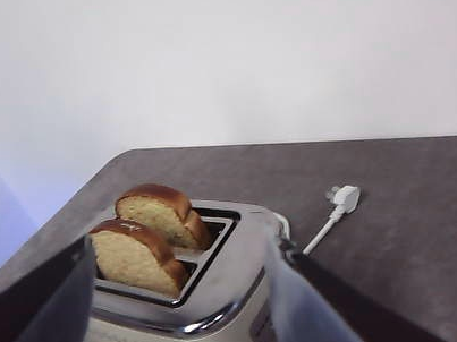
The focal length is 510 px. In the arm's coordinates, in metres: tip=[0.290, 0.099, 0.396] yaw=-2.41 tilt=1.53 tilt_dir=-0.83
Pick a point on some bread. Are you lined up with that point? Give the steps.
Bread: pixel (157, 206)
Spot straight below the gripper: below the image
Error right in the image ≈ -0.086 m
Error up in the image ≈ 0.342 m
Image right, in the arm's axes = (cos(yaw), sin(yaw)) = (cos(-2.41), sin(-2.41)) = (-0.744, -0.668)
Image up, in the arm's axes = (-sin(yaw), cos(yaw)) = (0.668, -0.744)
Move = error right × image right + error up × image up = -0.086 × (-0.744, -0.668) + 0.342 × (0.668, -0.744) = (0.292, -0.197) m
Target = tip + move = (0.290, 0.099) + (0.292, -0.197) = (0.582, -0.098) m
Length of the move = √(0.292² + (-0.197)²) = 0.352 m
Lined up (within 0.02 m)? 0.352 ≥ 0.02, so no
